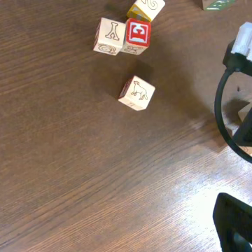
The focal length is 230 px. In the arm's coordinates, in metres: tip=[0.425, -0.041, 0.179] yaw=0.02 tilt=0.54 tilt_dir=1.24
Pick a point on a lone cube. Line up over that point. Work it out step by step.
Lone cube: pixel (136, 92)
Spot straight below the gripper: (72, 160)
Offset right in the picture ≈ 0.072 m
Offset up in the picture ≈ 0.083 m
Picture right, in the arm's axes = (cos(yaw), sin(yaw)) = (cos(0.02), sin(0.02)) = (1.000, 0.020)
Picture up, in the arm's axes = (-sin(yaw), cos(yaw)) = (-0.020, 1.000)
Move = offset right × picture right + offset up × picture up = 0.072 × (1.000, 0.020) + 0.083 × (-0.020, 1.000) = (0.070, 0.084) m
Target = tip + move = (0.425, -0.041) + (0.070, 0.084) = (0.495, 0.043) m
Distance to move = √(0.070² + 0.084²) = 0.109 m
Lined up already (within 0.02 m)? 0.109 ≥ 0.02, so no
